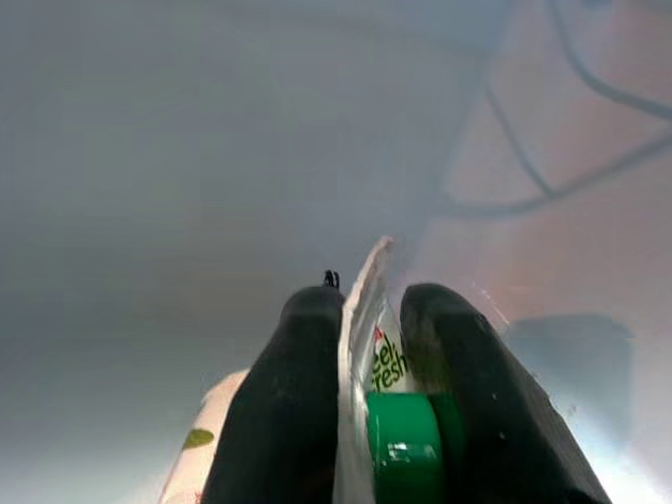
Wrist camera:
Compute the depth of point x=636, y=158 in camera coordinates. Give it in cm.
approx. 16.7 cm
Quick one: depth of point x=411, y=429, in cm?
approx. 6.5 cm
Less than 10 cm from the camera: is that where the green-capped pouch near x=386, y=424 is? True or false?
true
